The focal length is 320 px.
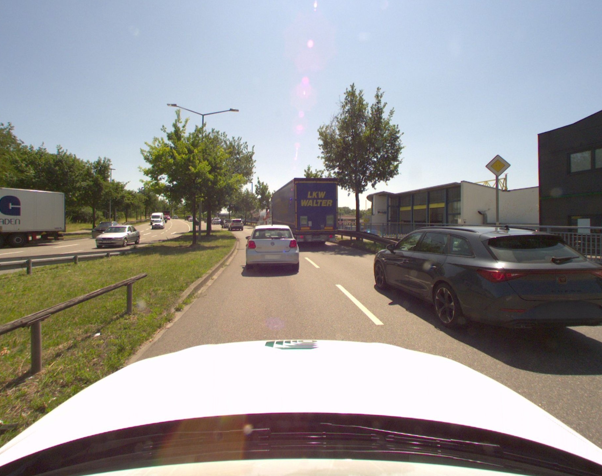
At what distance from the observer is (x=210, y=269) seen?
9403mm

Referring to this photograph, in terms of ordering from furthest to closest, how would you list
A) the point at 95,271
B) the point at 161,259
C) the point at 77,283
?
the point at 161,259, the point at 95,271, the point at 77,283

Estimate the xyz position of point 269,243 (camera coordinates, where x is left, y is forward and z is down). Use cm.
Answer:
(95, 953, 16)

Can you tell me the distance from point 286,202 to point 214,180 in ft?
16.8

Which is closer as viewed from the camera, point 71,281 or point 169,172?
point 71,281

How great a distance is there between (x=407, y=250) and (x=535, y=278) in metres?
2.50

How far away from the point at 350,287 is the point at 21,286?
7557mm

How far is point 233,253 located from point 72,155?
21923 millimetres

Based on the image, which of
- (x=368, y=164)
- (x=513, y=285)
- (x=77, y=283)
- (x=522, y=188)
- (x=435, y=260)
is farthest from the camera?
(x=522, y=188)

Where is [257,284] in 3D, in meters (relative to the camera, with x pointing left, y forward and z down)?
(1.10, 7.87, 1.10)

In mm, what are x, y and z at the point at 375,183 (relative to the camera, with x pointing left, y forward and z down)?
(-4623, 20101, -3419)

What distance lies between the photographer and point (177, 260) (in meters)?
11.7

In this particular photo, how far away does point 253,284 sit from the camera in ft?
26.1

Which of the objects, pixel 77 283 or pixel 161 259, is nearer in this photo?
pixel 77 283

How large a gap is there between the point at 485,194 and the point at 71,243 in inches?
1495

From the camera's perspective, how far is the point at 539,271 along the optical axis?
3.82 metres

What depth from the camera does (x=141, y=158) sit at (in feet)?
53.7

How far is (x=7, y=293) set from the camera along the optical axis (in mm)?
6585

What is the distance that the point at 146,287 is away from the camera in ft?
22.6

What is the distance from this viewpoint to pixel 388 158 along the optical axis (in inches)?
744

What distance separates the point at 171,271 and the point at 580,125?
21.7m

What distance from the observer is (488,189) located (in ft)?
107

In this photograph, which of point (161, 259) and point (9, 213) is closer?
point (161, 259)
